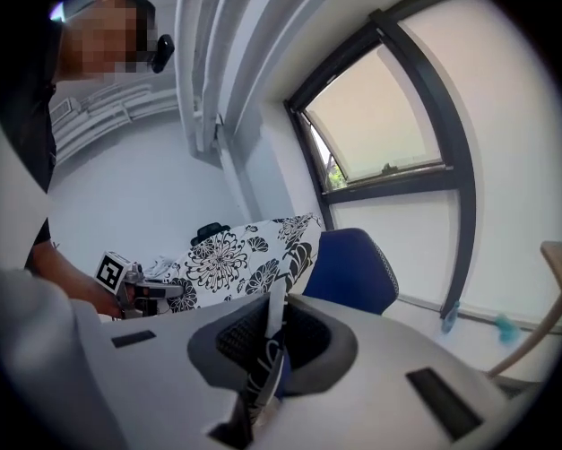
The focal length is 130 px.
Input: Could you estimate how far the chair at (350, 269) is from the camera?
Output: From where the picture was taken, the chair at (350, 269) is about 16.1in away.
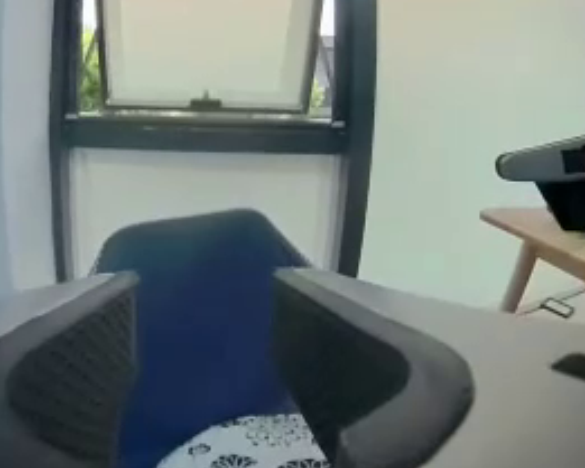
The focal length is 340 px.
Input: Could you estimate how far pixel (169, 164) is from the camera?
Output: From where the picture was taken, pixel (169, 164) is about 37.5in away.
